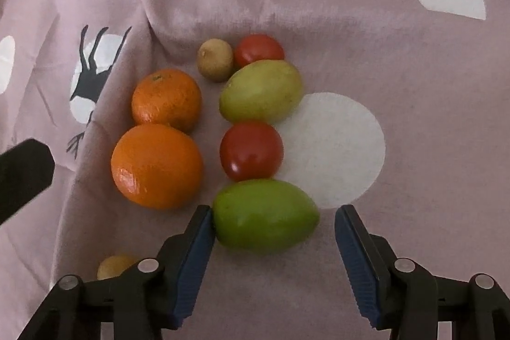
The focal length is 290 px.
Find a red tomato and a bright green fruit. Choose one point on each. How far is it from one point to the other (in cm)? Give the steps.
Red tomato: pixel (251, 150), depth ≈ 12.6 cm
Bright green fruit: pixel (265, 216), depth ≈ 10.7 cm
Gap in the image plane ≈ 2.6 cm
Depth gap = 12.6 − 10.7 = 1.9 cm
Total distance = √(gap in the image plane² + depth gap²) = √(2.6² + 1.9²) = 3.2 cm
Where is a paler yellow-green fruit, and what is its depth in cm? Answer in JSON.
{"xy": [262, 91], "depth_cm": 13.5}
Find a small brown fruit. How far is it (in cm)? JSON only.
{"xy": [215, 60], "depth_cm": 16.3}
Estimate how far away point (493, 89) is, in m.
0.14
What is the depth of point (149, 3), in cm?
16.0
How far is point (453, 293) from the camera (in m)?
0.06
